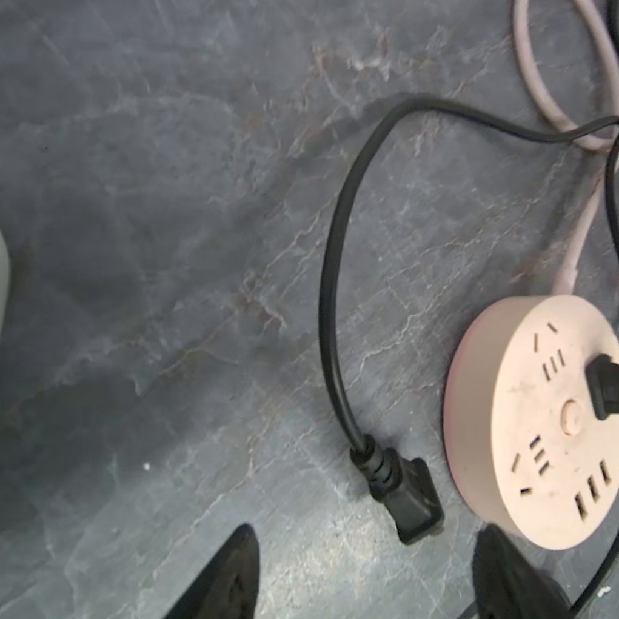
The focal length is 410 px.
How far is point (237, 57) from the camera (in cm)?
14.2
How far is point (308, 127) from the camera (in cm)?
15.5
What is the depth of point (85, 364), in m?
0.116
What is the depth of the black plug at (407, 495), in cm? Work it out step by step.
Physical span: about 3.7 cm
Opposite edges: (379, 445), (430, 534)
Span in pixels = sqrt((430 - 379)^2 + (534 - 445)^2) = 103 px
Distance from the camera = focal length * physical span / span in pixels = 410 * 3.7 / 103 = 14.7 cm
